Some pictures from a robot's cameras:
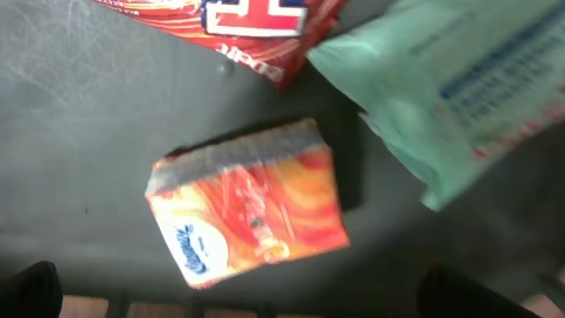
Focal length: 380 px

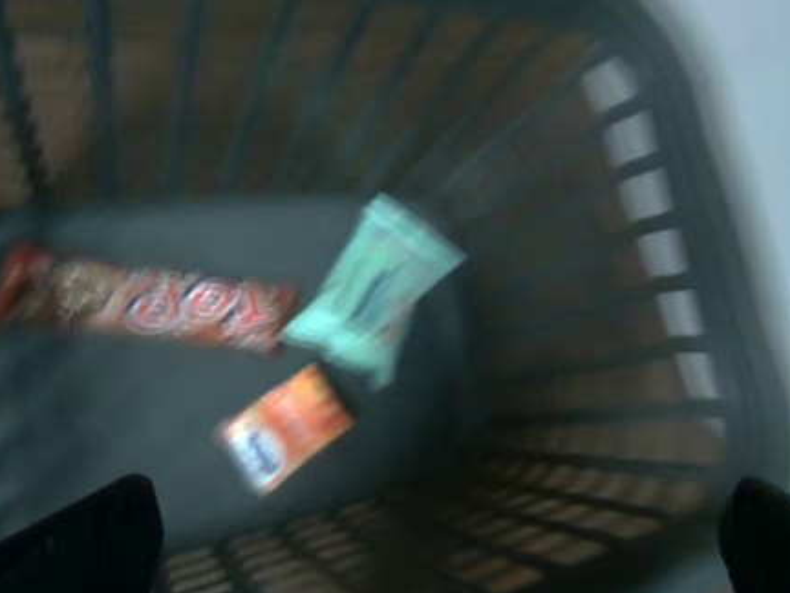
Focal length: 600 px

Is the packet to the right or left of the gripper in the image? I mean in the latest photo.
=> left
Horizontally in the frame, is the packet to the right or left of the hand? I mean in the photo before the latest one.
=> right
